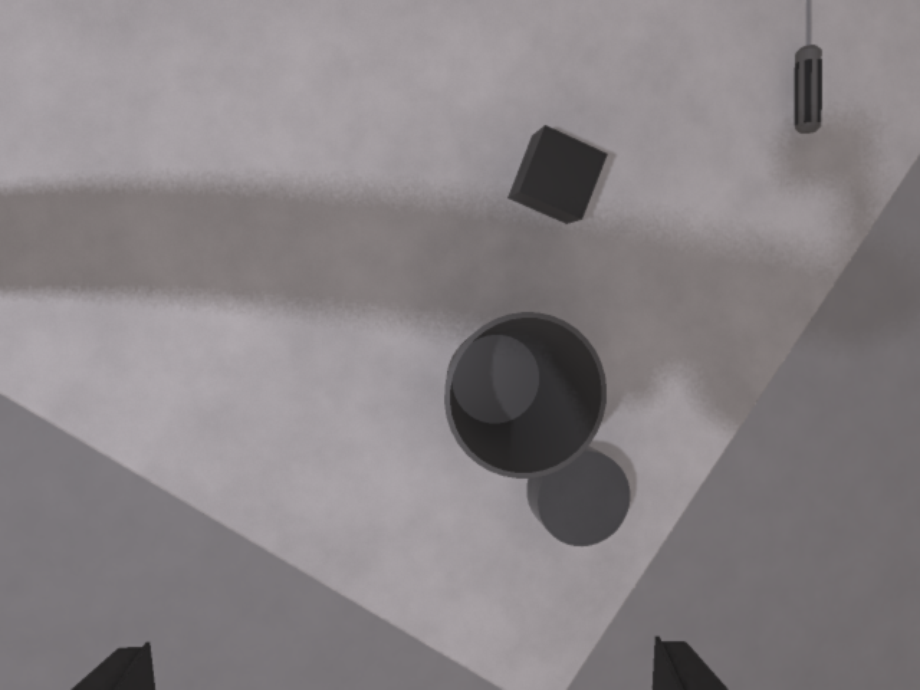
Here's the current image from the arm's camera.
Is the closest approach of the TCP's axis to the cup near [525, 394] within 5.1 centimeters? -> no
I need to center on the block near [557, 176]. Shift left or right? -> right
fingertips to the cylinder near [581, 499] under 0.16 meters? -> no
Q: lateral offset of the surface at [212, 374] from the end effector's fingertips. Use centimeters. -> 13.9 centimeters to the left
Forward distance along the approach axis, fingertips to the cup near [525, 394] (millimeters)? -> 333 millimeters
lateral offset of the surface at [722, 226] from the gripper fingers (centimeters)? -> 18.9 centimeters to the right
